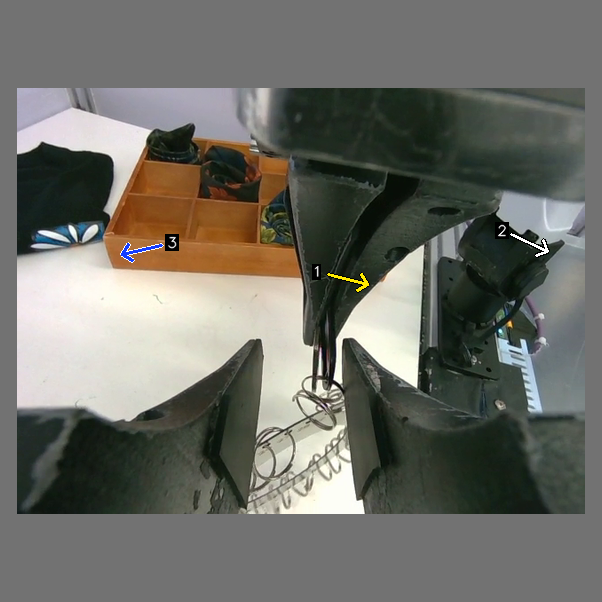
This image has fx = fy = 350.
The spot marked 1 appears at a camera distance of 13.4cm.
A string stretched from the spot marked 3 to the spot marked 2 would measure 45.1cm.
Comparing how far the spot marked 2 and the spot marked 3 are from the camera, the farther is the spot marked 3.
